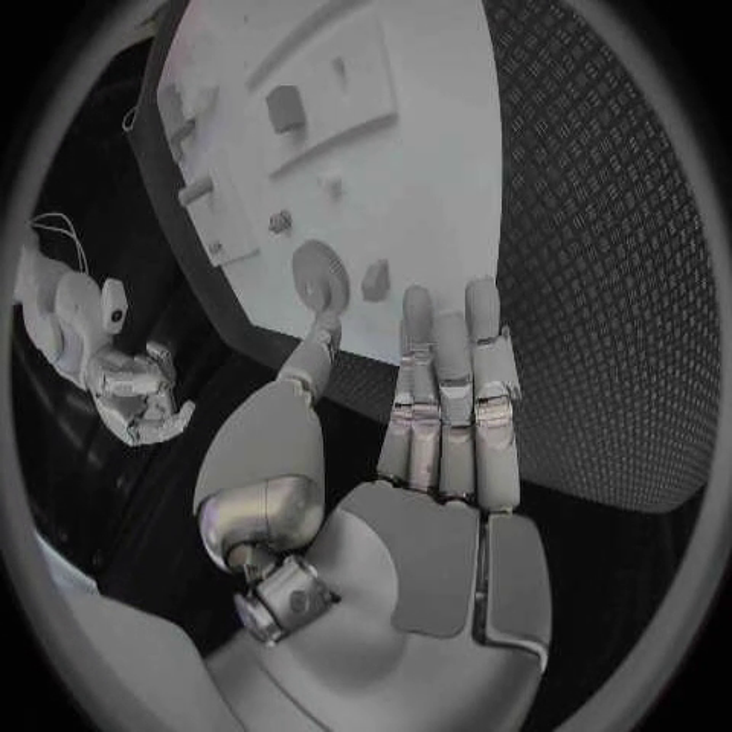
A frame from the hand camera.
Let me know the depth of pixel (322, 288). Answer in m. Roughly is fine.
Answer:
0.16 meters
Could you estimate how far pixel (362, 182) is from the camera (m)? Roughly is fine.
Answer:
0.11 meters
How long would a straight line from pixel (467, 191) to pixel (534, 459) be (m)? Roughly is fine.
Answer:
0.22 meters
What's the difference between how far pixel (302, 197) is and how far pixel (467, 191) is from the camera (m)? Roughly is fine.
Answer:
0.05 meters
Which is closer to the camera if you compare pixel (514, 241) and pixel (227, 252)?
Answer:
pixel (514, 241)
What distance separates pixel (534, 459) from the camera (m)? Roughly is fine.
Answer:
0.17 meters
